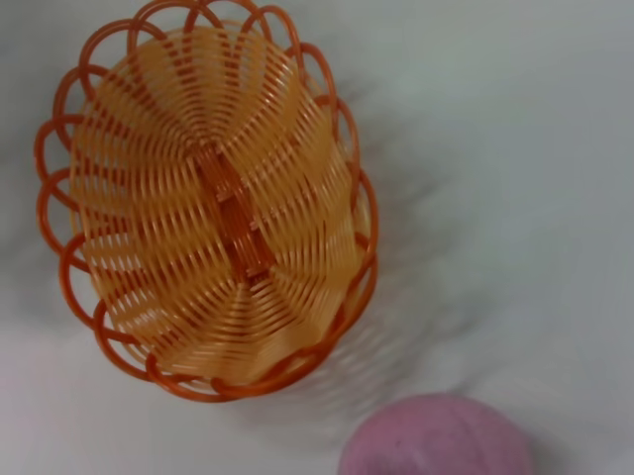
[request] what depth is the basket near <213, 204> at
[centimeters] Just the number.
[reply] 25.5
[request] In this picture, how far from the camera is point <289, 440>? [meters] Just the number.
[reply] 0.218
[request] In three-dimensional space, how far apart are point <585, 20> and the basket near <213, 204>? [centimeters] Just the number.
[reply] 17.9
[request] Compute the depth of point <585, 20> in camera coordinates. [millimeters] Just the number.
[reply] 262
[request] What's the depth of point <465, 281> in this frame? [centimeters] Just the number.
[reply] 22.7
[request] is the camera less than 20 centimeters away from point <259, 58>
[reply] No.
